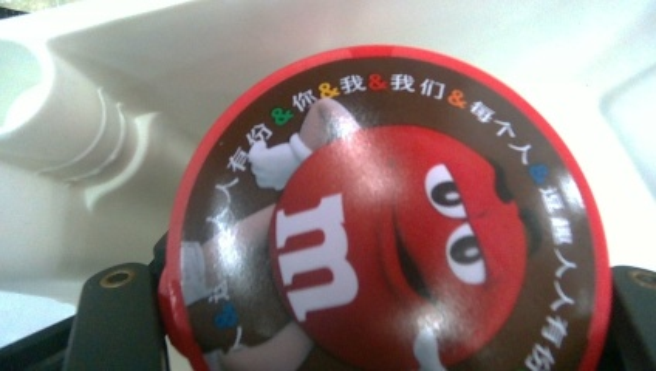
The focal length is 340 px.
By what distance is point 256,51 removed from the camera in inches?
2.54

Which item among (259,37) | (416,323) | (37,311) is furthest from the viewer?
(37,311)

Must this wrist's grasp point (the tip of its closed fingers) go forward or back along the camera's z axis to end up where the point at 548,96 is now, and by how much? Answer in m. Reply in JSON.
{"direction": "forward", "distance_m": 0.022}

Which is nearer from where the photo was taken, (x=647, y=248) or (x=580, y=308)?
(x=580, y=308)

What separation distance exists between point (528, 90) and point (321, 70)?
0.382 ft

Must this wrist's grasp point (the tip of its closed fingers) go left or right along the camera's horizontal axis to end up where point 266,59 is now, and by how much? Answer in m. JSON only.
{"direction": "left", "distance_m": 0.021}

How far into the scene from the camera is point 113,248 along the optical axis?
0.07 meters

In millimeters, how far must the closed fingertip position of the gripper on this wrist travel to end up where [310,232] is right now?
70

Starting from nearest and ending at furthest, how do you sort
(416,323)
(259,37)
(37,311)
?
(416,323), (259,37), (37,311)

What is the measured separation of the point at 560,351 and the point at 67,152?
0.255ft

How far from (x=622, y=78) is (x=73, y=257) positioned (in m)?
0.18

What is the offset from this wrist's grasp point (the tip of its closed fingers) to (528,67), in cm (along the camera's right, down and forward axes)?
(6.0, -4.7, 0.1)

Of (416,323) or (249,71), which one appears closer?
(416,323)

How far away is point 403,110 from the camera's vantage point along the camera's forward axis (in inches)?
1.89

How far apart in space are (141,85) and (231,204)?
3.5cm

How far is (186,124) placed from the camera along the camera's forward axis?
78 mm

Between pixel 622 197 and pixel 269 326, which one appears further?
pixel 622 197

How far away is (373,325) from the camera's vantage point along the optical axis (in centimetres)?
4.1

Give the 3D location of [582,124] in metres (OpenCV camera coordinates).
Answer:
(0.103, -0.024, 0.134)

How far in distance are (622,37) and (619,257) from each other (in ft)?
0.25

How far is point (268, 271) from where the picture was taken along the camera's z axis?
0.04 meters

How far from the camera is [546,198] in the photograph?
46mm

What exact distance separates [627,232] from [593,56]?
66mm

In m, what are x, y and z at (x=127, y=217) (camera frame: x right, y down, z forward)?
(-0.045, 0.007, 0.075)

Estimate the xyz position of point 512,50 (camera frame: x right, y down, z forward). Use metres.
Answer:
(0.055, -0.040, 0.098)

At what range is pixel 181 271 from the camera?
0.04 metres

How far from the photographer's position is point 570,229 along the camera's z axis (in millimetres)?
45
